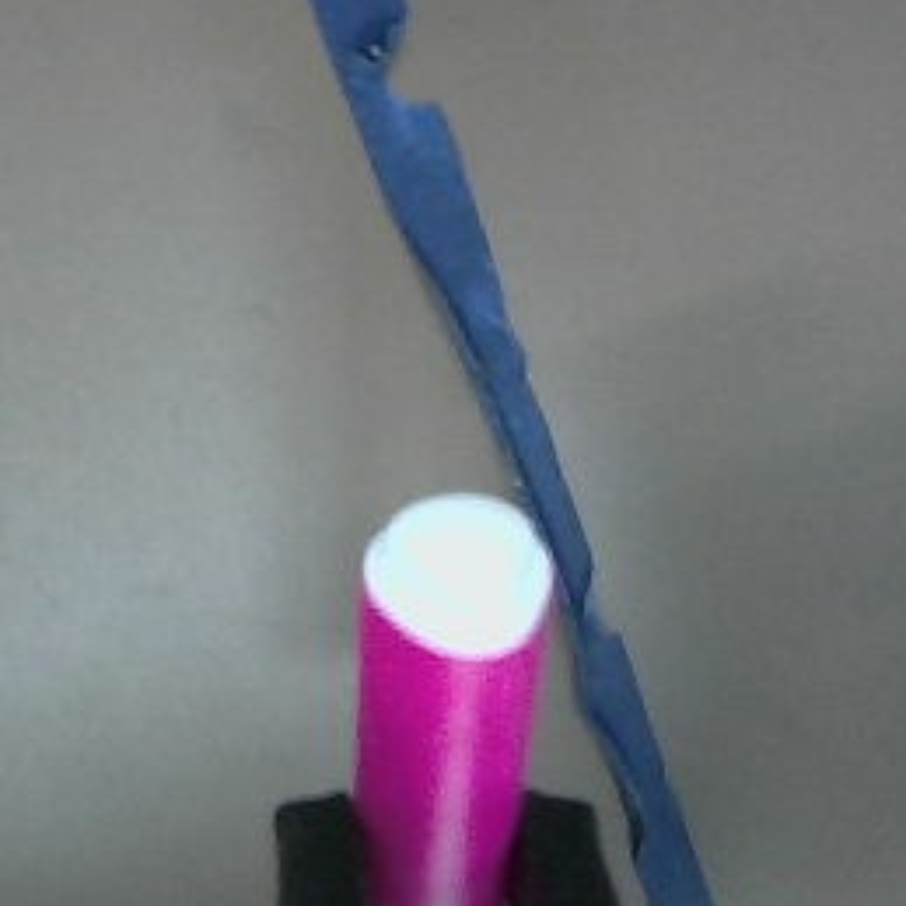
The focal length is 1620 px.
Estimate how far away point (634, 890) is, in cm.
26.4
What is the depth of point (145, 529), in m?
0.213
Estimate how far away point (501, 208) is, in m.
0.190
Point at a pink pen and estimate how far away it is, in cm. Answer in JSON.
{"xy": [459, 578], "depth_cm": 12.9}
